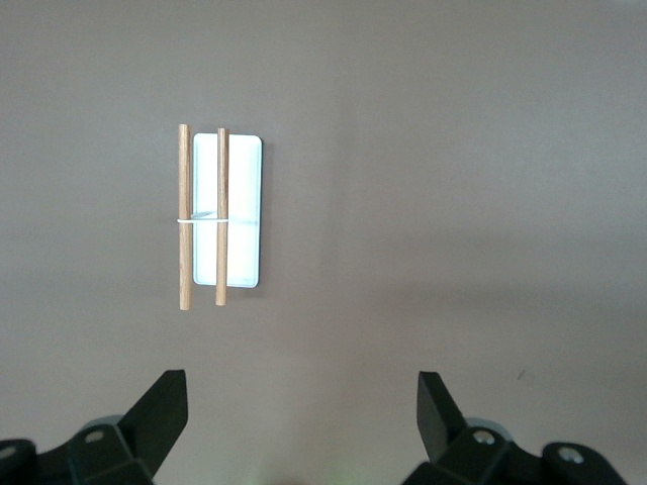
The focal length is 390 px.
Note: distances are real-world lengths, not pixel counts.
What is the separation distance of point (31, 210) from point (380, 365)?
2.068 ft

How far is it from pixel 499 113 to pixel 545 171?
11.3 cm

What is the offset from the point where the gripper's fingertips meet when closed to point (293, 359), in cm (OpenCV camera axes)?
(-4.5, 12.7, 49.5)

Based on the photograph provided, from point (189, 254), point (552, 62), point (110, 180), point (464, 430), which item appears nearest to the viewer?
point (464, 430)

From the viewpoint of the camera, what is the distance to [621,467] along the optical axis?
663 millimetres

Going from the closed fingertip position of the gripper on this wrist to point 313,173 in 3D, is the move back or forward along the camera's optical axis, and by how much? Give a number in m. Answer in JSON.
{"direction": "forward", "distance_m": 0.446}

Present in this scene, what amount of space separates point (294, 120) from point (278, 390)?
44.6 centimetres

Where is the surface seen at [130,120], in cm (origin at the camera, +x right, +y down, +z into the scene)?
(-30.7, -19.8, 61.0)

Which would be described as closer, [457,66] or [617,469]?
[457,66]

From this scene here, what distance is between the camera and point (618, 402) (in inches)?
25.43

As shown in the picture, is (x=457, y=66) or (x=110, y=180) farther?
(x=110, y=180)

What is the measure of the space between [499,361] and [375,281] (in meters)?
0.247

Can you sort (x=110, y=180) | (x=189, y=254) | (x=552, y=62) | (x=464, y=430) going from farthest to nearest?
1. (x=110, y=180)
2. (x=552, y=62)
3. (x=189, y=254)
4. (x=464, y=430)

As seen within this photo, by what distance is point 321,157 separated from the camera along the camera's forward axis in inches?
23.87

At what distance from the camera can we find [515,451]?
0.344ft

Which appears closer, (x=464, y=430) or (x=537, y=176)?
(x=464, y=430)

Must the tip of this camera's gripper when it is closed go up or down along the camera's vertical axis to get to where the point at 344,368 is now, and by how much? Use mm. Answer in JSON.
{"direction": "down", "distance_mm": 142}

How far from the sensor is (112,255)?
2.116ft

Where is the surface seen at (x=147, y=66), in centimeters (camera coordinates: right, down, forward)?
(-27.6, -27.8, 59.7)

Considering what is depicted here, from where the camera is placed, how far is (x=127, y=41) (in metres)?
0.593

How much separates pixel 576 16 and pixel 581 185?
0.796 ft

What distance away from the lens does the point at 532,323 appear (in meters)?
0.632

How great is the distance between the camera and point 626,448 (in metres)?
0.657

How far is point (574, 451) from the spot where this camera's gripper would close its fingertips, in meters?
0.100

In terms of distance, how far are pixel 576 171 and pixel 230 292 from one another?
1.886 feet

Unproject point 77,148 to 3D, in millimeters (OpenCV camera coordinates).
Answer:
(-398, -158, 621)

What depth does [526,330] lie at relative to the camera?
634 mm
